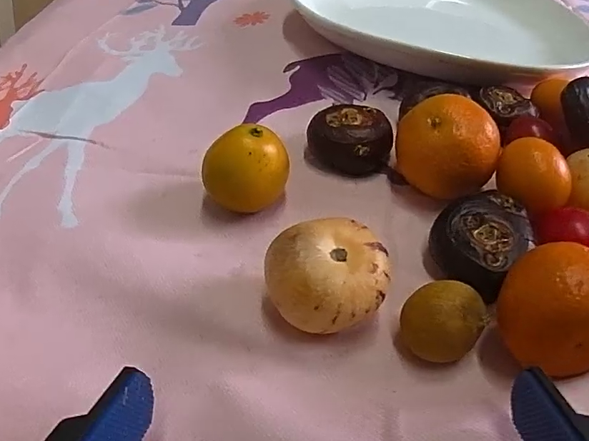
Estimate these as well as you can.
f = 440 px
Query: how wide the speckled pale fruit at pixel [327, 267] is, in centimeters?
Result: 4.0
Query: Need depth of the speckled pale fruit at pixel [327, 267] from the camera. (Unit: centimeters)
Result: 13.5
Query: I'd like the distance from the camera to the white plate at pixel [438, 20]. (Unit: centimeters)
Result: 33.7
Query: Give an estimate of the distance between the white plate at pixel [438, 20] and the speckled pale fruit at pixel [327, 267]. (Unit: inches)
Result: 11.9
